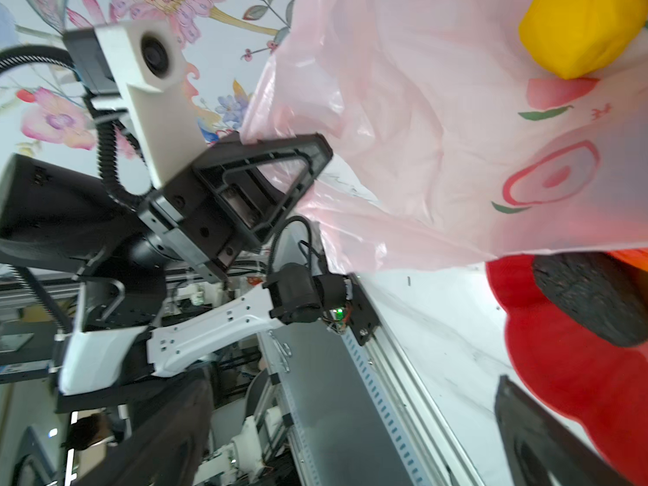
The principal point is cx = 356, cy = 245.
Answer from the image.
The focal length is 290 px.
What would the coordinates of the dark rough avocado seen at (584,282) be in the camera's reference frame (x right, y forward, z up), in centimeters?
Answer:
(17.4, 21.6, -3.3)
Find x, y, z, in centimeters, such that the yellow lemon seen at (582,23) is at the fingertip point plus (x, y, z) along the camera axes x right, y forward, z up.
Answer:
(15.9, 10.6, 18.7)
